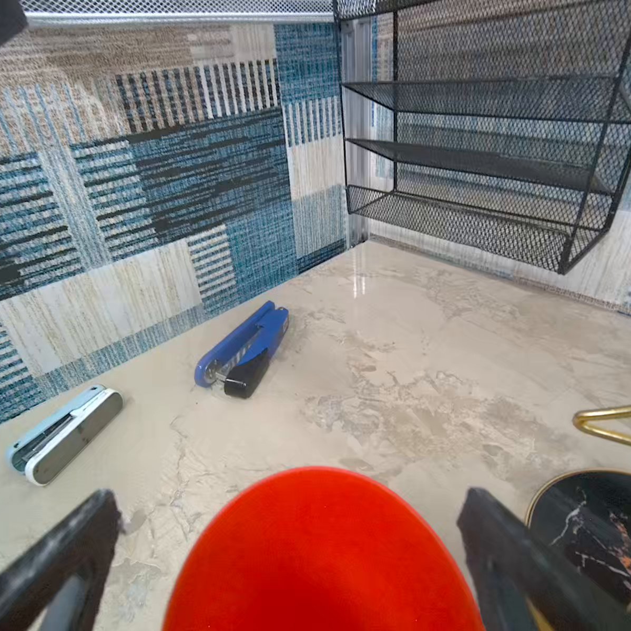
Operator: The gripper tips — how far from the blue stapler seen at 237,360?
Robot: The blue stapler seen at 237,360 is 31.9 cm away.
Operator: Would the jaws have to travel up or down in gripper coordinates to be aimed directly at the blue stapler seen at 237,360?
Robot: Move down.
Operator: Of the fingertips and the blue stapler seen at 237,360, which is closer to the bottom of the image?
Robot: The fingertips are nearer the bottom of the image than the blue stapler seen at 237,360.
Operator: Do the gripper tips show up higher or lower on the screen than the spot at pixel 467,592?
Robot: The gripper tips are higher in the frame.
